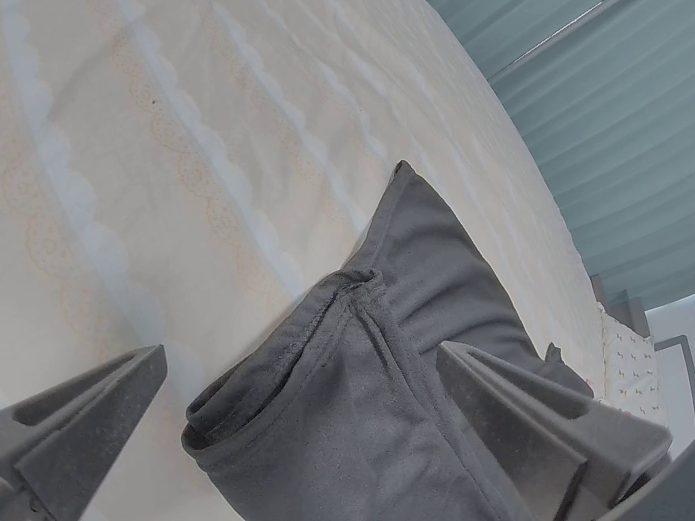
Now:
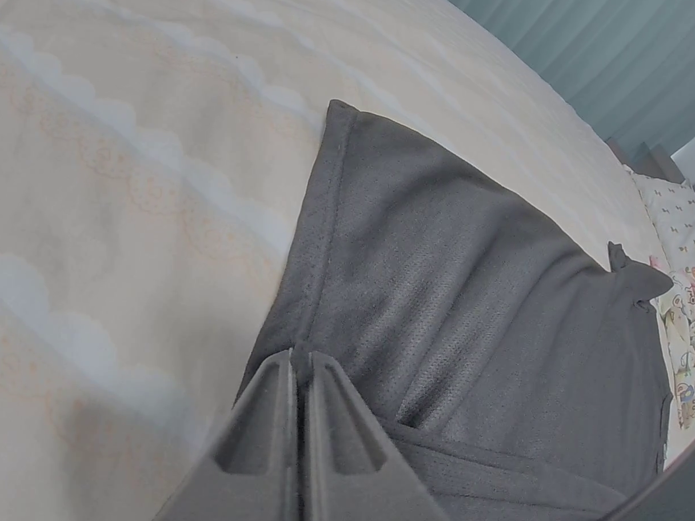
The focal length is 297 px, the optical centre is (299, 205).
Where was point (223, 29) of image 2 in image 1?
[352, 83]
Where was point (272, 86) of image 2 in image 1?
[372, 136]
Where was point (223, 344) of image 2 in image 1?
[325, 261]
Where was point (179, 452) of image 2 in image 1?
[293, 304]
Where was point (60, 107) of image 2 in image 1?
[263, 93]
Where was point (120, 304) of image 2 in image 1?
[286, 218]
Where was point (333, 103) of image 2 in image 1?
[403, 162]
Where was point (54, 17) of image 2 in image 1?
[252, 17]
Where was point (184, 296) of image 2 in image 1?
[314, 229]
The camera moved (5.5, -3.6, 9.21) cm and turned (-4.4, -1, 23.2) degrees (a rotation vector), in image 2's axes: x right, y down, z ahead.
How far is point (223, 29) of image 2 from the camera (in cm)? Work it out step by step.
Same point in image 1: (352, 83)
Lens distortion: too large to triangulate
Depth ≈ 18.8 cm
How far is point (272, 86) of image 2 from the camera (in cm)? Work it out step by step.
Same point in image 1: (372, 136)
Lens distortion: small
Corrected for the turn = (372, 136) rotated by (4.4, 1, -23.2) degrees = (341, 87)
Disparity in x = 341 - 272 = 69 px
Pixels from centre = 341 - 299 = 42 px
Depth = (focal length × move right - pixels from centre × move ahead) / disparity = (297 × 5.5 - 42 × 9.21) / 69 = (1633.5 - 386.82) / 69 = 1246.68 / 69 = 18.1 cm
